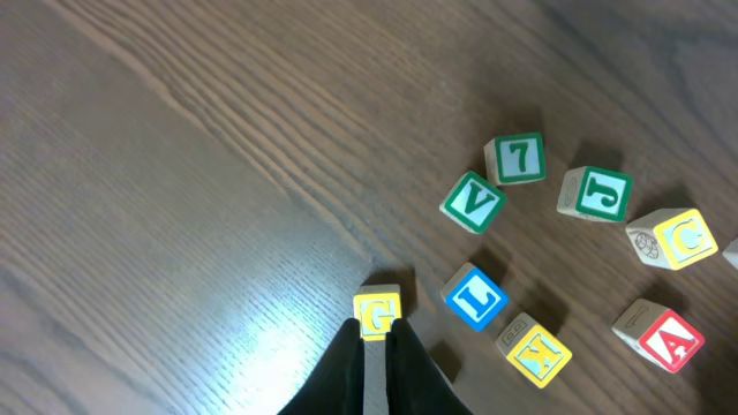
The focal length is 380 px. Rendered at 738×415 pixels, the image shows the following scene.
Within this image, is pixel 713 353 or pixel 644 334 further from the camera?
pixel 713 353

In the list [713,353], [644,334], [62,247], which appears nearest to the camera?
[644,334]

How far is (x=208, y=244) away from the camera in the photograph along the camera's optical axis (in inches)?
11.18

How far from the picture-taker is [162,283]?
28.6 cm

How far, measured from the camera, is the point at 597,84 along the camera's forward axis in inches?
10.35

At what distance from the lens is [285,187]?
28.0 cm

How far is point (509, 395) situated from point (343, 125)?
22.8 centimetres

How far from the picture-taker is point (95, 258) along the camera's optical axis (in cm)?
29.1

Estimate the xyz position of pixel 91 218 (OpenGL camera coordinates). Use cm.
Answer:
(-22.1, -0.8, -29.2)

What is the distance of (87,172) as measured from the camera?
29.3cm

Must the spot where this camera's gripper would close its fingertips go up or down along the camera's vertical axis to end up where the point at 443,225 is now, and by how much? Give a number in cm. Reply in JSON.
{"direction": "up", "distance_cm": 2.1}

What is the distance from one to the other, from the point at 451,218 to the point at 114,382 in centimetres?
28.8

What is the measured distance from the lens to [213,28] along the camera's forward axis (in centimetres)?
28.7

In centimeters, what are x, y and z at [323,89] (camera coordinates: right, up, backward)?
(-3.6, 8.9, -27.9)

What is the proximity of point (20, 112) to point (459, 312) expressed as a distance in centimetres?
37.3

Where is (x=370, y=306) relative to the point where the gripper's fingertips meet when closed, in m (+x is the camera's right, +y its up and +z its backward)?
(0.000, -0.030, -0.147)

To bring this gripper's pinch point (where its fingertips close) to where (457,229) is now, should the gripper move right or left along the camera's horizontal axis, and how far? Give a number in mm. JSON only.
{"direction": "right", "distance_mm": 62}

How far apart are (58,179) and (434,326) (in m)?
0.32

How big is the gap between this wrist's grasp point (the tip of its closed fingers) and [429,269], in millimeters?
180

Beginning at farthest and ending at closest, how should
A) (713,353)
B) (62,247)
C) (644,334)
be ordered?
(62,247)
(713,353)
(644,334)

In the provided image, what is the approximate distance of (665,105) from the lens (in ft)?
0.85

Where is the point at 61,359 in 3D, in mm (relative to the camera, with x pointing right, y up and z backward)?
(-244, -119, -292)

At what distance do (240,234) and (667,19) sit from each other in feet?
1.12

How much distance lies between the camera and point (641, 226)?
0.794 ft

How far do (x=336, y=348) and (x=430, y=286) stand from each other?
0.660ft

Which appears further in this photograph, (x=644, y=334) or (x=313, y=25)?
(x=313, y=25)

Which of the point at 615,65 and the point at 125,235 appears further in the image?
the point at 125,235
